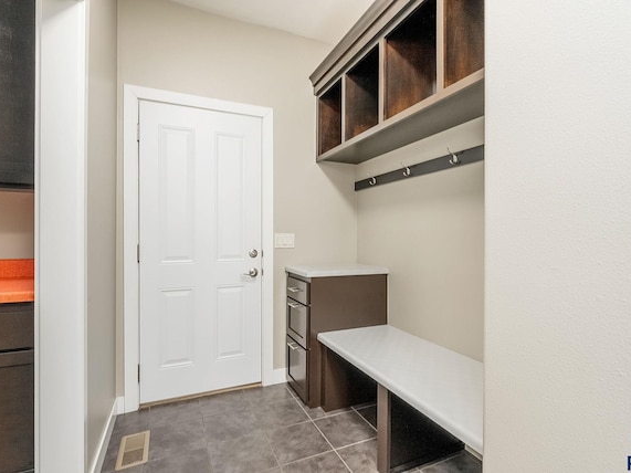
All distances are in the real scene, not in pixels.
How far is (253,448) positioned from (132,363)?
1.05 m

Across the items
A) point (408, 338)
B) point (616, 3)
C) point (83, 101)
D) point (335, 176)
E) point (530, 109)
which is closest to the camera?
point (616, 3)

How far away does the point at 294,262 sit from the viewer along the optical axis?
2.67m

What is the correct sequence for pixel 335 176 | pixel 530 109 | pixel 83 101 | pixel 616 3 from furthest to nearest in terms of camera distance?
pixel 335 176, pixel 83 101, pixel 530 109, pixel 616 3

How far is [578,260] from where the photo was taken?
2.35 feet

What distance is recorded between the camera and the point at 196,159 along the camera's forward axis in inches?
93.6

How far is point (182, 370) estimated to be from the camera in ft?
7.70

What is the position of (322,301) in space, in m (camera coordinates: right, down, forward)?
(0.05, 0.44, 2.20)

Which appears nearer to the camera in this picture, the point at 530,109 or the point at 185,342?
the point at 530,109

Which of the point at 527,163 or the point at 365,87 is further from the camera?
the point at 365,87

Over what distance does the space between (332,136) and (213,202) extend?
111cm

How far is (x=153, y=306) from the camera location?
2.29 m

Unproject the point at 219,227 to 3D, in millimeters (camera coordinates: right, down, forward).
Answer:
(-725, -72, 2441)

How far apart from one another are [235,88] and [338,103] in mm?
844

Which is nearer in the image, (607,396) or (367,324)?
(607,396)

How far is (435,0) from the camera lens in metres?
1.52

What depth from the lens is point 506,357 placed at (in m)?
0.88

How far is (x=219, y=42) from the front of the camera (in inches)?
96.3

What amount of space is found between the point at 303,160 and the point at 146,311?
1.64 metres

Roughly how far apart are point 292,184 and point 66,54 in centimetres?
159

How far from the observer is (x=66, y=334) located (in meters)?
1.35

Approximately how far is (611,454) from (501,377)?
0.85 feet

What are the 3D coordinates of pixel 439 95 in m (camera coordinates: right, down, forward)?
(0.55, -0.63, 1.42)
